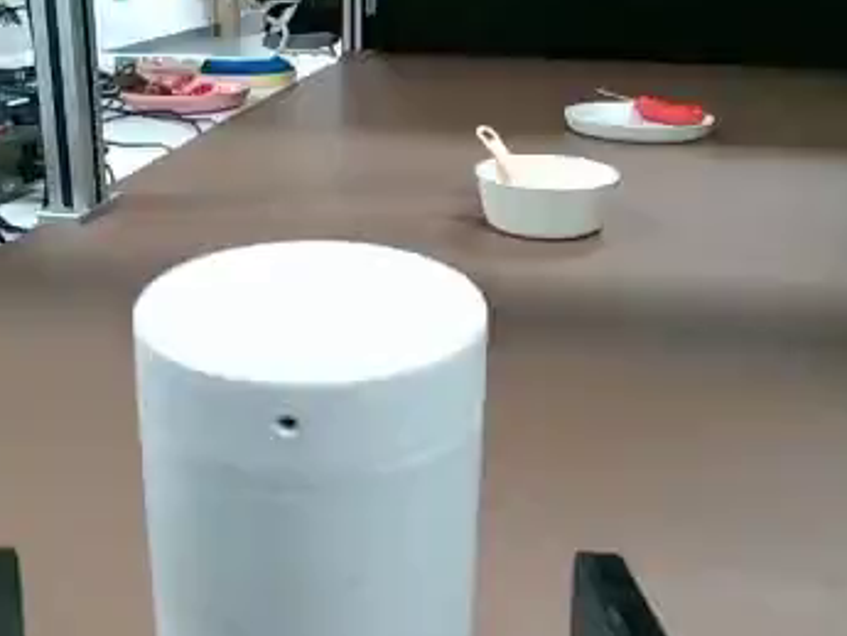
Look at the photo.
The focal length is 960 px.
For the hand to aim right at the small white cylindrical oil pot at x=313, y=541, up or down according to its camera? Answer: Up.
